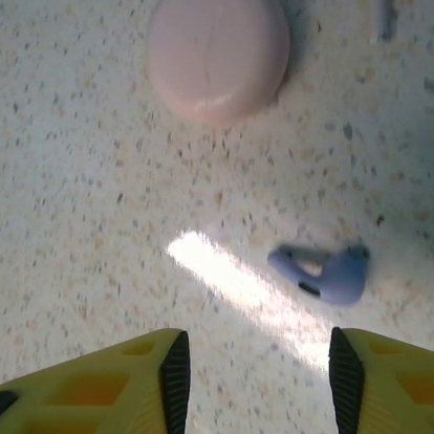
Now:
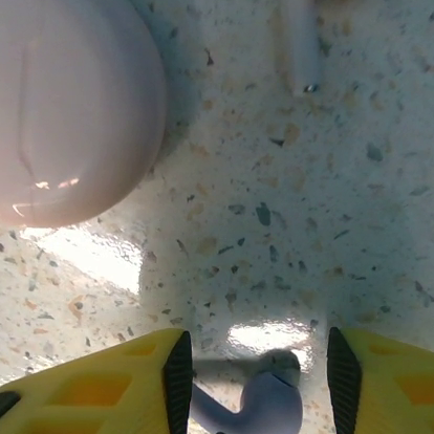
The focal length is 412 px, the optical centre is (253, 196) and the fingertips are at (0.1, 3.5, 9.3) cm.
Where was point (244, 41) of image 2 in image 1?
[342, 14]
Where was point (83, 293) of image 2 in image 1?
[224, 186]
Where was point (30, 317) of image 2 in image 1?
[190, 203]
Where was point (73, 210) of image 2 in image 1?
[227, 116]
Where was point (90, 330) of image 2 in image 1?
[225, 214]
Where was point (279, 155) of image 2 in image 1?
[361, 89]
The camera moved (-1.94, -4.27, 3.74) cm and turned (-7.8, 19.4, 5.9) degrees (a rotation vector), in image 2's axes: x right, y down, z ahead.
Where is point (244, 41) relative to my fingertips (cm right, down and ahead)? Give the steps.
In image 1: (342, 14)
Lens distortion: small
Without the rotation = (342, 14) rotated by (7.8, -19.4, -5.9) degrees = (179, -58)
Shift in y = -58 - 41 = -99 px
Pixels from centre = -58 - 196 = -254 px
Depth = (focal length * move down - pixels from centre * move ahead) / shift = (412 * (-4.27) - (-254) * 3.74) / (-99) = (-1759.24 - (-949.96)) / (-99) = -809.28 / (-99) = 8.2 cm
Right of the camera = (x - centre x) * depth / focal length = (244 - 253) * 8.2 / 412 = -0.2 cm
Down from the camera = (y - centre y) * depth / focal length = (41 - 196) * 8.2 / 412 = -3.1 cm
Offset = (right, down, depth) - fingertips = (-0.2, -3.1, 8.2) - (0.1, 3.5, 9.3) = (-0.3, -6.6, -1.1) cm
Would the fingertips close on that exact spot? no
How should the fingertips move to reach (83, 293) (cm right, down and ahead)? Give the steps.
In image 1: (224, 186)
Lens distortion: small
Without the rotation = (224, 186) rotated by (7.8, -19.4, -5.9) degrees = (69, 137)
Shift in y = 137 - 293 = -156 px
Pixels from centre = 137 - 196 = -59 px
Depth = (focal length * move down - pixels from centre * move ahead) / shift = (412 * (-4.27) - (-59) * 3.74) / (-156) = (-1759.24 - (-220.66)) / (-156) = -1538.58 / (-156) = 9.9 cm
Right of the camera = (x - centre x) * depth / focal length = (83 - 253) * 9.9 / 412 = -4.1 cm
Down from the camera = (y - centre y) * depth / focal length = (293 - 196) * 9.9 / 412 = 2.3 cm
Offset = (right, down, depth) - fingertips = (-4.1, 2.3, 9.9) - (0.1, 3.5, 9.3) = (-4.2, -1.2, 0.6) cm
Would the fingertips close on that exact spot? maybe
